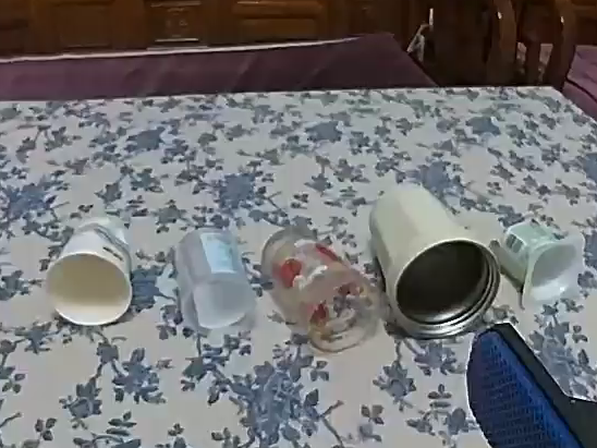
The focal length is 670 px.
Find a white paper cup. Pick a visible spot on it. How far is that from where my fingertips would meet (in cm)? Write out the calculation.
Where the fingertips would meet: pixel (200, 321), depth ≈ 13.1 cm
White paper cup: pixel (90, 274), depth ≈ 52.5 cm
Forward = object depth - fingertip depth = 52.5 - 13.1 = 39.4 cm
Right of the fingertips ≈ -8.8 cm
Down from the fingertips ≈ 6.7 cm
Straight-line distance = √(forward² + right² + down²) = √(39.4² + (-8.8)² + 6.7²) = 40.9 cm
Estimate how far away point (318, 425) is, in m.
0.435
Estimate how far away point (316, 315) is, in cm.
53.6
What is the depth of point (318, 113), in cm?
92.0
